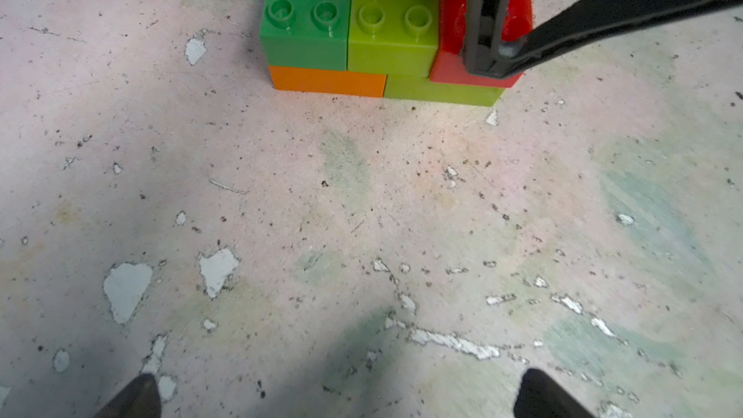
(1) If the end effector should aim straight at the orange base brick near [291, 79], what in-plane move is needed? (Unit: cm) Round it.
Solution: left: 2 centimetres, then up: 4 centimetres
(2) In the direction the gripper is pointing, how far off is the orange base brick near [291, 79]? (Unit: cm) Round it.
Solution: 9 centimetres
